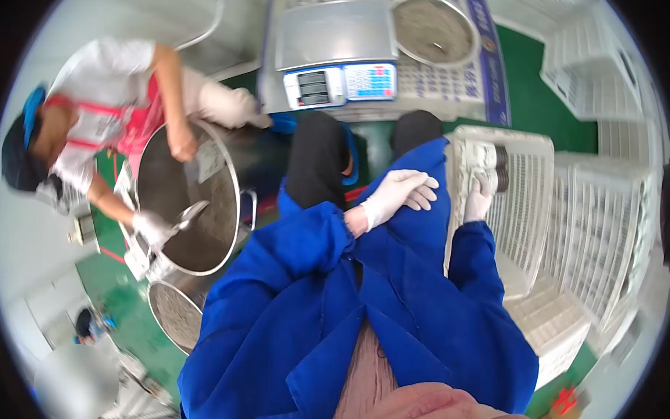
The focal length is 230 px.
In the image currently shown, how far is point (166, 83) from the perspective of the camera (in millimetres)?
395

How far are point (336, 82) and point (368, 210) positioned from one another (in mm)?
350

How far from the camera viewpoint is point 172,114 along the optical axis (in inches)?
17.36

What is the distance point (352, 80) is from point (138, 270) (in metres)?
1.21

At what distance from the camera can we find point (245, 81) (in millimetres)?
796

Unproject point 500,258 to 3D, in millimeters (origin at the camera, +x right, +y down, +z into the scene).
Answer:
(840, 241, 897)

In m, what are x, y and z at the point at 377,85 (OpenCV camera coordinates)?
(0.106, -0.313, 0.502)

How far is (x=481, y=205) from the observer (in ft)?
1.50

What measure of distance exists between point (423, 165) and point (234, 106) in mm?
515

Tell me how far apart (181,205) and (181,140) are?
0.44 metres

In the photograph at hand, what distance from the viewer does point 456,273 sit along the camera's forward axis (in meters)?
0.46

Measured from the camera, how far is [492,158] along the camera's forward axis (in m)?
0.82

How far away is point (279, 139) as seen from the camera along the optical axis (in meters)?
0.82

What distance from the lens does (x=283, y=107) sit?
1.894 ft

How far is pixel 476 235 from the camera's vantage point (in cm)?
43.7

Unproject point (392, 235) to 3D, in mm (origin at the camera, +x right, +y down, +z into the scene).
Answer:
(110, 50, 422)

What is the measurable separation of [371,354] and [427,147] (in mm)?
395

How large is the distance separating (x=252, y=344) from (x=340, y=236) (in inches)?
8.78
